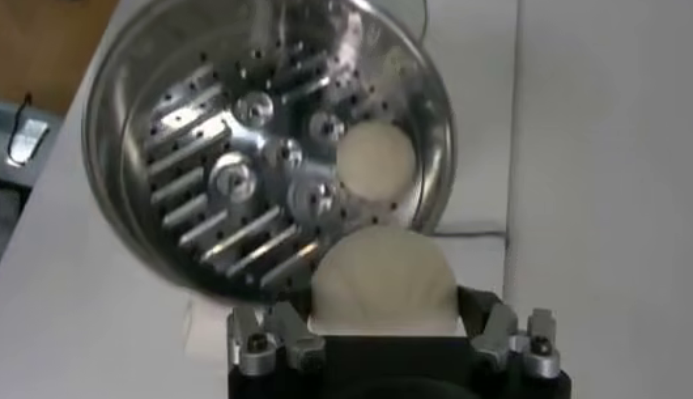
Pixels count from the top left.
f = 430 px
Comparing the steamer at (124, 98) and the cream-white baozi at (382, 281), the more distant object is the steamer.
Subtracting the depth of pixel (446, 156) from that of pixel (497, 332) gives -8.4 in.
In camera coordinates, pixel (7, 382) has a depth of 17.8 in.
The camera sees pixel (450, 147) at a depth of 14.7 in.
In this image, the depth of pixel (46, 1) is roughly 55.3 in.
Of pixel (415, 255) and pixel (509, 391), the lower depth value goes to pixel (509, 391).
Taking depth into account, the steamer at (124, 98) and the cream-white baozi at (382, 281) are 11.2 in apart.
